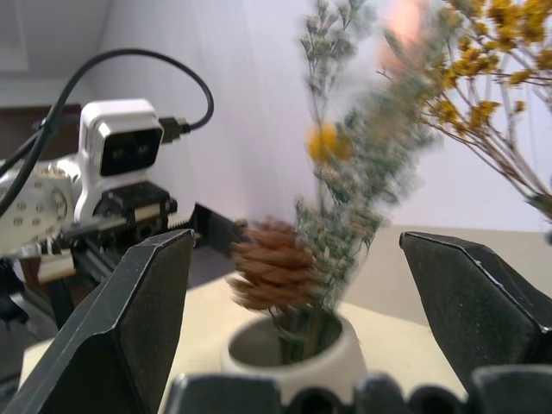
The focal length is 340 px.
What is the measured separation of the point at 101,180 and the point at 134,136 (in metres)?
0.044

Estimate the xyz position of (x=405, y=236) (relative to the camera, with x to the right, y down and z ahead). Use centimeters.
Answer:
(4.1, 0.9, 10.4)

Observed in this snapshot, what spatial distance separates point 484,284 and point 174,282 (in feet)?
0.227

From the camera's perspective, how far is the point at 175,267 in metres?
0.086

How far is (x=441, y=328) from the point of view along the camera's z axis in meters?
0.084

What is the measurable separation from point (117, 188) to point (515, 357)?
0.248m

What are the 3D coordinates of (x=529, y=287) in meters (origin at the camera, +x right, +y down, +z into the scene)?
(0.049, 0.016, 0.064)

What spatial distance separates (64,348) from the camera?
55mm

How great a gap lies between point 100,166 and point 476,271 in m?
0.231

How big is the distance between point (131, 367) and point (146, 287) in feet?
0.048

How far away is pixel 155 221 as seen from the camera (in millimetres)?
253

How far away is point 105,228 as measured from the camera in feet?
0.755

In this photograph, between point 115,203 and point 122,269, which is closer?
point 122,269

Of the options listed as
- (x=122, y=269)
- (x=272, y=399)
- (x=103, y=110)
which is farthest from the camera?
(x=103, y=110)

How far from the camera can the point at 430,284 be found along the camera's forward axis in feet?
0.292

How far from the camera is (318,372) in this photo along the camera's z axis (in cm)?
16.3

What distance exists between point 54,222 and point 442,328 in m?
0.326

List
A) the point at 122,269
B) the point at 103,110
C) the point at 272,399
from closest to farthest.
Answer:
the point at 272,399 → the point at 122,269 → the point at 103,110

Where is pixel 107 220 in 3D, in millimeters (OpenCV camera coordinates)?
(-114, 10, 235)

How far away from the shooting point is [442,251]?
0.084 meters

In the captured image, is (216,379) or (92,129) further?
(92,129)

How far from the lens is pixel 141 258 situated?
0.073m

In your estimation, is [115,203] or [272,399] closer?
[272,399]
